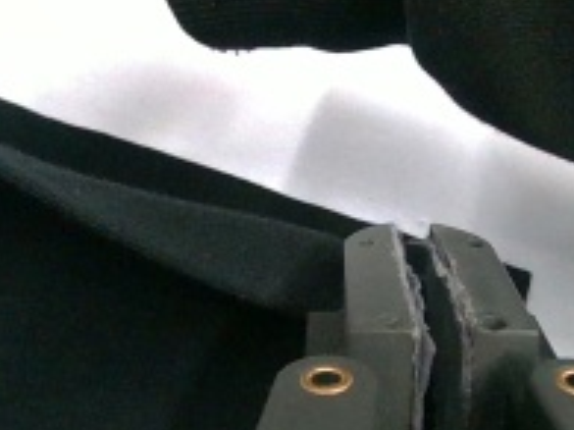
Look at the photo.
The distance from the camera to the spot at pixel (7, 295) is 163 mm.
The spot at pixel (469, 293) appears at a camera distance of 86 mm.
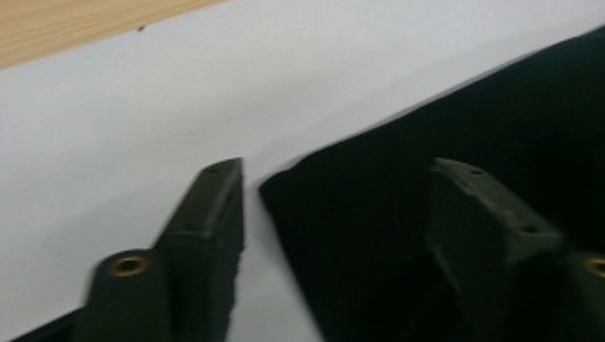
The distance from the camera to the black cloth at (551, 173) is 188 mm.
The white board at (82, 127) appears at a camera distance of 180 mm.
